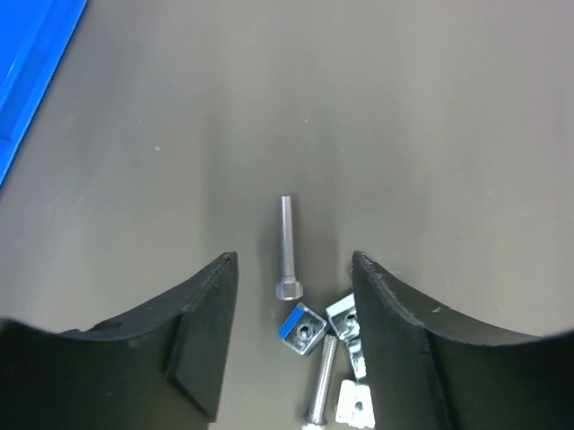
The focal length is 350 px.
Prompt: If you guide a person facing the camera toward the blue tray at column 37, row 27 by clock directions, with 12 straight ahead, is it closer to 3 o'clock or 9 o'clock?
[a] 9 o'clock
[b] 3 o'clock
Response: b

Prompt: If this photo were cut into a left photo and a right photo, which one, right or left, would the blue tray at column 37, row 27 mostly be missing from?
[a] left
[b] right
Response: b

